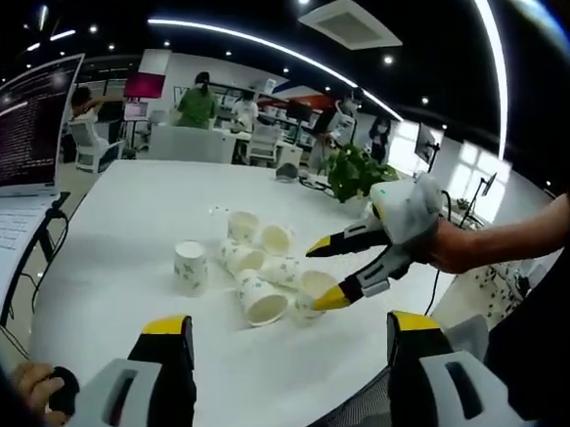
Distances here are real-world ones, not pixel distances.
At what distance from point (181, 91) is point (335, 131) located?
3.62 metres

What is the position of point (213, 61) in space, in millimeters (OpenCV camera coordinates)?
(-1556, -3319, 3381)

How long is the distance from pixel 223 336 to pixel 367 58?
14.400ft

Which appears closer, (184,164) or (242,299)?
(242,299)

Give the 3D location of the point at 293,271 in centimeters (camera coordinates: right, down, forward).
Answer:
(1.7, 11.1, 38.8)

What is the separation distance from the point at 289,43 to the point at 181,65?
2238 millimetres

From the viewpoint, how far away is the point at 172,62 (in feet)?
9.52

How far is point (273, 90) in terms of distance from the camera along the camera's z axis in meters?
4.17

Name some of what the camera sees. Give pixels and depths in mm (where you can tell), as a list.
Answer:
- white table (117, 232): 391 mm
- plant (357, 172): 838 mm
- screen (24, 123)

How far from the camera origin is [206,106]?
194.2 cm

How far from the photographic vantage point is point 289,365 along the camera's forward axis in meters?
0.25

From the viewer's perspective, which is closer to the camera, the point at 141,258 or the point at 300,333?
the point at 300,333

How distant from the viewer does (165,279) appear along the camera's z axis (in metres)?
0.33

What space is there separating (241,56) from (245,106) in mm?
1584

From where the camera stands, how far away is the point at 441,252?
0.20 meters

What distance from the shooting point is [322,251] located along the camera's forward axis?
31.2cm

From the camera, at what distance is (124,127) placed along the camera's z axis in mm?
2785

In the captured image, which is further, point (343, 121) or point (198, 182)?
point (343, 121)
